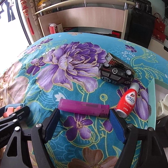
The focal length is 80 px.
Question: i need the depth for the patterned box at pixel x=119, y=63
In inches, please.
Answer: 5.2 inches.

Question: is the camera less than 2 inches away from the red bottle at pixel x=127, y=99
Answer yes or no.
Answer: No.

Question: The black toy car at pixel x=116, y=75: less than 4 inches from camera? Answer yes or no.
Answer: No.

